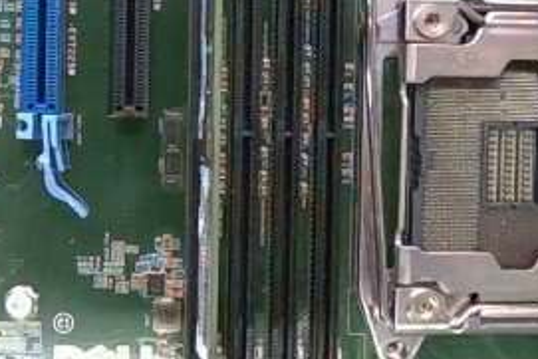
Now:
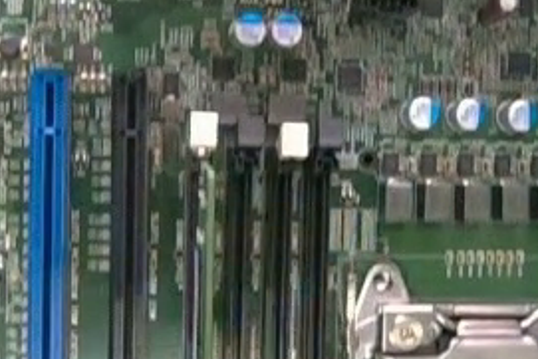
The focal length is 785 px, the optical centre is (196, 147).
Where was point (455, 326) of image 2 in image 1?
[483, 17]
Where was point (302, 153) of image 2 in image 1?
out of view
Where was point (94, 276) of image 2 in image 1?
out of view
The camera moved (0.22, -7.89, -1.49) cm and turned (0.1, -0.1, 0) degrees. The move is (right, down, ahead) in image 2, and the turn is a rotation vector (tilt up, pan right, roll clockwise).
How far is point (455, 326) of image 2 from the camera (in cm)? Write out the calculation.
Same point in image 1: (483, 17)
Lens distortion: small
With the camera's turn undone = (483, 17) rotated by (-0.1, 0.1, 0) degrees = (484, 18)
Shift in y = 18 − 326 = -308 px
Pixels from centre = 18 − 147 = -129 px
Depth = (focal length × move down − pixels from centre × move ahead) / shift = (785 × (-7.89) − (-129) × (-1.49)) / (-308) = (-6193.65 − 192.21) / (-308) = -6385.86 / (-308) = 20.7 cm
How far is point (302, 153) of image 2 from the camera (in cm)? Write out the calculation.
Same point in image 1: out of view, so can't triangulate
Estimated depth ≈ 18.8 cm
